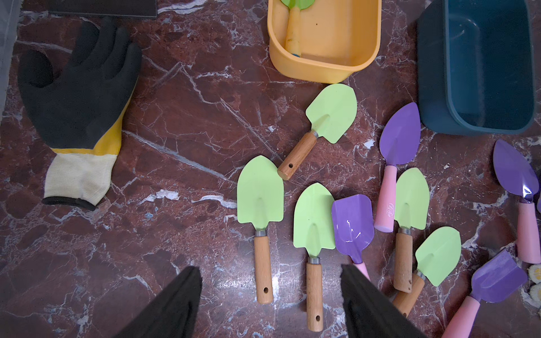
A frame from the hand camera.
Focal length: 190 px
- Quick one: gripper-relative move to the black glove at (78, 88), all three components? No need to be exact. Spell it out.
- Left nine inches, up three inches, forward eight inches
